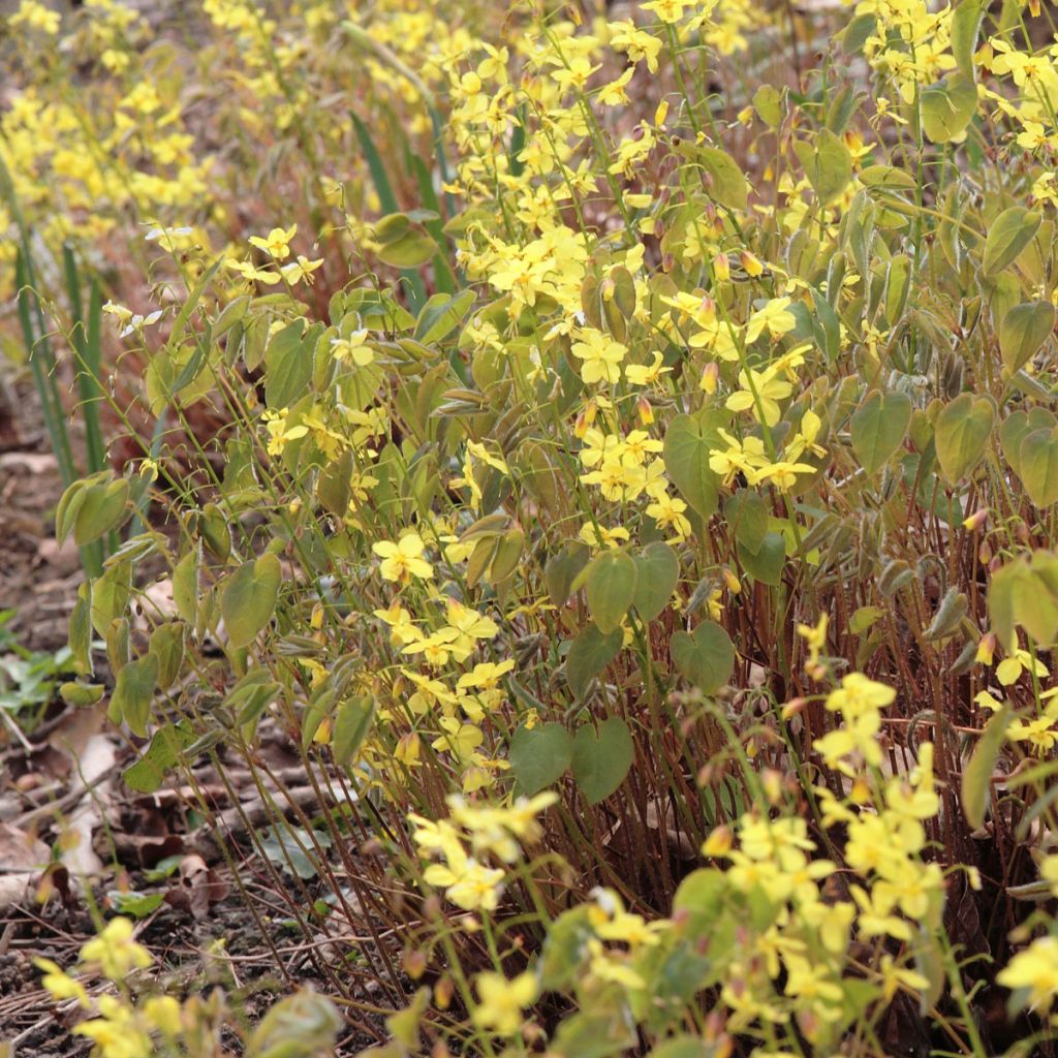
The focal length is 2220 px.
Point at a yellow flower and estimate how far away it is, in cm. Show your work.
Position in the image: (467, 881)
Endpoints: (431, 865), (499, 896)
Span in pixels = sqrt((499 - 431)**2 + (896 - 865)**2) = 75 px
Real span ~ 2.2 cm
Distance from the camera = focal length * real span / span in pixels = 2220 * 2.2 / 75 = 65.1 cm
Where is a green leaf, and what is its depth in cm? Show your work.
Position in the image: (983, 769)
Endpoints: (970, 826), (1004, 706)
Span in pixels = sqrt((1004 - 970)**2 + (826 - 706)**2) = 125 px
Real span ~ 3.5 cm
Distance from the camera = focal length * real span / span in pixels = 2220 * 3.5 / 125 = 62.2 cm
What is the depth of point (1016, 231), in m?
0.733
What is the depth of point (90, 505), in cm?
76.3
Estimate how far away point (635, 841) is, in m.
0.824
